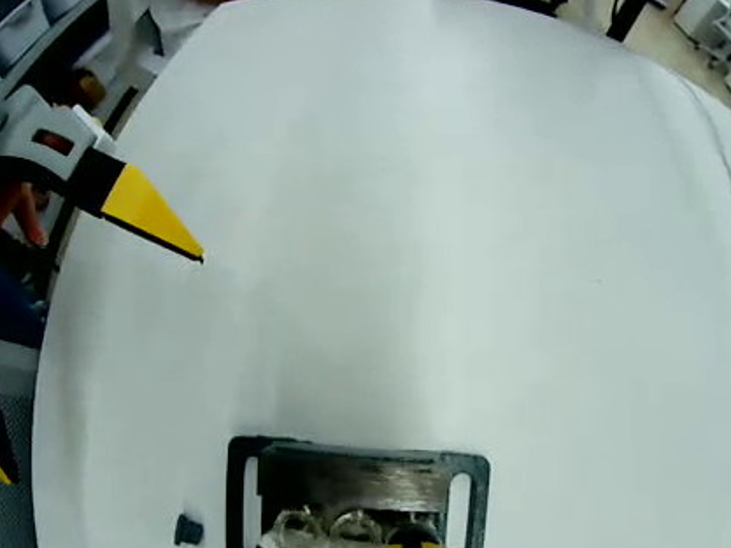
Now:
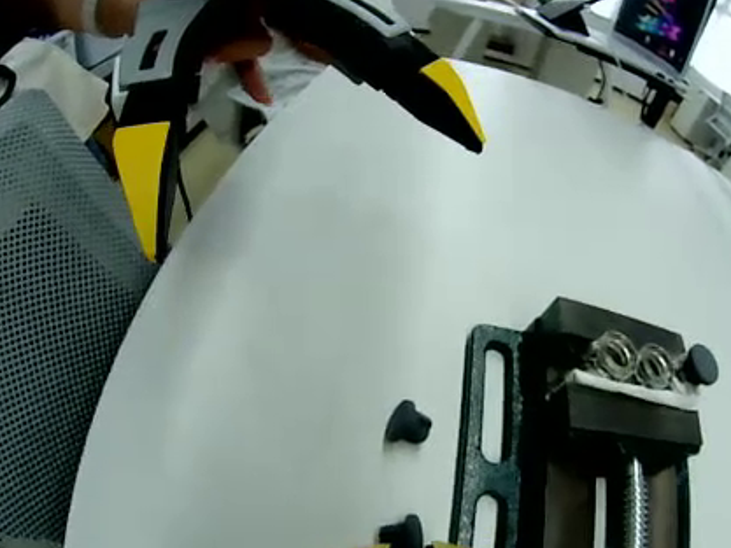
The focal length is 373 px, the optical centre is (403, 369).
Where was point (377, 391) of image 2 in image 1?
[172, 498]
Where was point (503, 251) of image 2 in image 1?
[285, 322]
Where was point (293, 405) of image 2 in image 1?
[127, 507]
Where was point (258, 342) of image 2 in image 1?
[99, 456]
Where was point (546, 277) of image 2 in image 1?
[331, 350]
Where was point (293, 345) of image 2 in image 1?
[118, 459]
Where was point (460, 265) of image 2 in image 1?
[234, 355]
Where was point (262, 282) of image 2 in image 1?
[92, 399]
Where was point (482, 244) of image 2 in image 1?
[262, 317]
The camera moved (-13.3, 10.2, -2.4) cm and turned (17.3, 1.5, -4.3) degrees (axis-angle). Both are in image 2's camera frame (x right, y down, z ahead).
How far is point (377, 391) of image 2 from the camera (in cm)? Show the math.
In image 1: (172, 498)
Lens distortion: too large to triangulate
Depth: about 16.7 cm
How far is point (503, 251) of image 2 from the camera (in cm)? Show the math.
In image 1: (285, 322)
Lens distortion: too large to triangulate
Depth: about 21.8 cm
